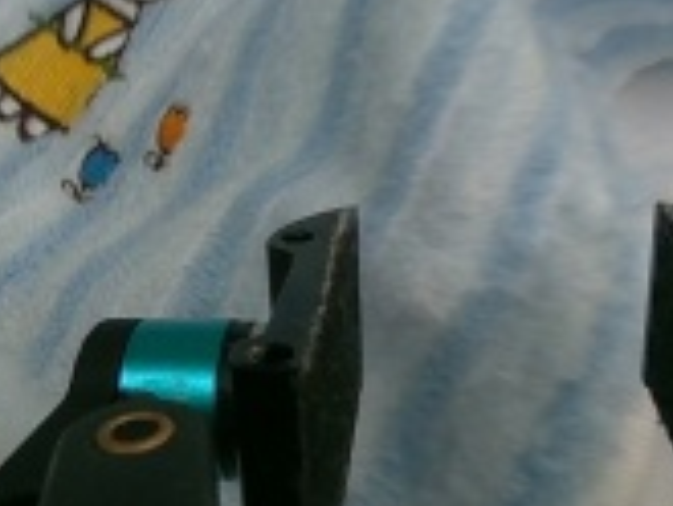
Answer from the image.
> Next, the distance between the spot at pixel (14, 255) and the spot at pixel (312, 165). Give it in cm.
The actual distance between the spot at pixel (14, 255) and the spot at pixel (312, 165) is close to 5.2 cm.
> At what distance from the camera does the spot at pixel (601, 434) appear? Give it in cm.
Seen from the camera, the spot at pixel (601, 434) lies at a depth of 12.9 cm.
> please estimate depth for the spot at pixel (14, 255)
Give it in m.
The estimated depth of the spot at pixel (14, 255) from the camera is 0.155 m.
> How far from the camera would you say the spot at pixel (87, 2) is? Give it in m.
From where the picture was taken, the spot at pixel (87, 2) is about 0.183 m away.
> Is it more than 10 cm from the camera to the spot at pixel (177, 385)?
no
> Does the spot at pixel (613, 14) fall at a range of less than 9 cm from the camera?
no
